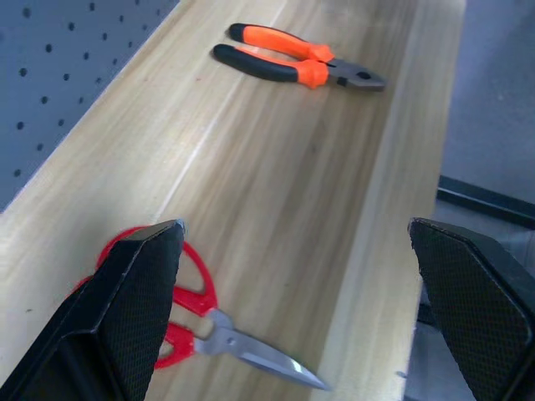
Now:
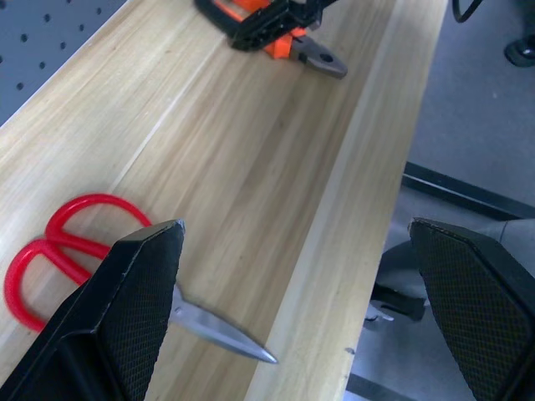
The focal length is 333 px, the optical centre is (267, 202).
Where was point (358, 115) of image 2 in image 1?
[388, 136]
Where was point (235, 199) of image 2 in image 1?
[275, 225]
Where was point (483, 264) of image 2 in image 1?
on the gripper
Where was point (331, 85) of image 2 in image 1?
[358, 106]
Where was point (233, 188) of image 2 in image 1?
[273, 215]
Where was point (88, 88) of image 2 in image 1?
[123, 120]
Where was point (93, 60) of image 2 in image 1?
[126, 92]
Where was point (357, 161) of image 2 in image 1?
[391, 182]
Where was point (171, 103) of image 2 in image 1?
[205, 131]
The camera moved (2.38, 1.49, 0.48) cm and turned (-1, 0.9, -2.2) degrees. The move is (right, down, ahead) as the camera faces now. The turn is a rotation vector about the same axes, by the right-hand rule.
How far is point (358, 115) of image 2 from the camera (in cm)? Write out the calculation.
In image 1: (388, 136)
Lens distortion: small
Corrected for the turn = (388, 136) rotated by (1, -0.9, 2.2) degrees = (385, 135)
Disparity in x = 385 - 358 = 27 px
Pixels from centre = 385 - 267 = 118 px
Depth = (focal length × move right - pixels from centre × move ahead) / disparity = (333 × 2.38 - 118 × 0.48) / 27 = (792.54 - 56.64) / 27 = 735.9 / 27 = 27.3 cm
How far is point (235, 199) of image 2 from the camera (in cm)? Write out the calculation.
In image 1: (275, 225)
Lens distortion: small
Corrected for the turn = (275, 225) rotated by (1, -0.9, 2.2) degrees = (269, 219)
Disparity in x = 269 - 235 = 34 px
Pixels from centre = 269 - 267 = 2 px
Depth = (focal length × move right - pixels from centre × move ahead) / disparity = (333 × 2.38 - 2 × 0.48) / 34 = (792.54 - 0.96) / 34 = 791.58 / 34 = 23.3 cm
